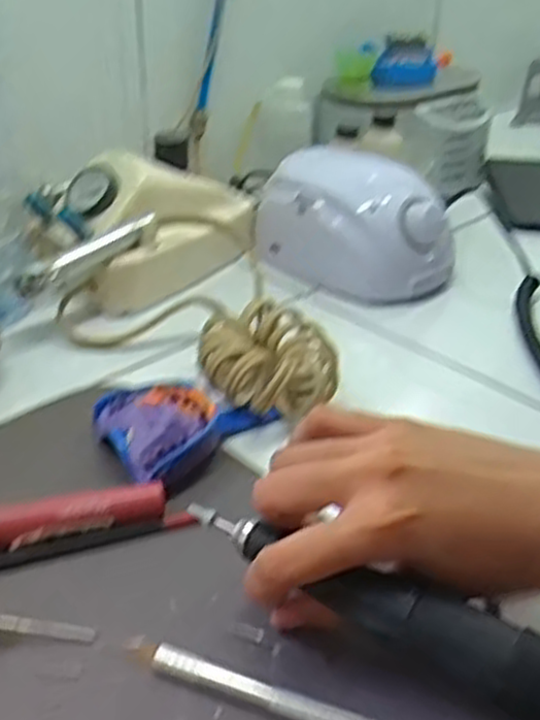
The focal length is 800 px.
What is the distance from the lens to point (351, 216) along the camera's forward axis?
57.1cm

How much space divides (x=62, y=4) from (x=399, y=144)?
30.8 cm

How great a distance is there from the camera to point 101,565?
35.5 centimetres

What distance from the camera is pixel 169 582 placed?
351 millimetres

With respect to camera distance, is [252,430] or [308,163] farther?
[308,163]

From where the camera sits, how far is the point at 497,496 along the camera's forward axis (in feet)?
1.000

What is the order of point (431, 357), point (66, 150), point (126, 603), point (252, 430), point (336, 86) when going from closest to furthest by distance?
point (126, 603) < point (252, 430) < point (431, 357) < point (66, 150) < point (336, 86)

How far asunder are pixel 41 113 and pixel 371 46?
38.8 cm

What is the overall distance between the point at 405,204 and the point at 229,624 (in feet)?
1.123

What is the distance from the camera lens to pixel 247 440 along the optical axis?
435mm

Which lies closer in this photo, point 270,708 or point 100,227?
point 270,708

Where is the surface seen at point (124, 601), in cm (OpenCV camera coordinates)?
(-6.2, 10.3, 33.9)

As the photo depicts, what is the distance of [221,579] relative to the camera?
35.2 centimetres

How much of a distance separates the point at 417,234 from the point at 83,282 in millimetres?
239

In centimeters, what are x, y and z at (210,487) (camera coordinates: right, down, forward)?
(-3.1, 6.5, 41.1)

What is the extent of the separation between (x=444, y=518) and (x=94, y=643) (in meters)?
0.148

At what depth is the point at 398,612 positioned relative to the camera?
293 millimetres

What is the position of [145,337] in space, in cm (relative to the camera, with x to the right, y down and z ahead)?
(-8.3, -1.5, 53.2)

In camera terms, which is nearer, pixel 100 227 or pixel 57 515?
pixel 57 515

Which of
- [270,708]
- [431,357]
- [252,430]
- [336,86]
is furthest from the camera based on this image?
[336,86]

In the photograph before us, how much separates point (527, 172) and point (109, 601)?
70.0 centimetres

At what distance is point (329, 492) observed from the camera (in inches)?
11.92

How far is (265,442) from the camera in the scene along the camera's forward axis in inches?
17.27
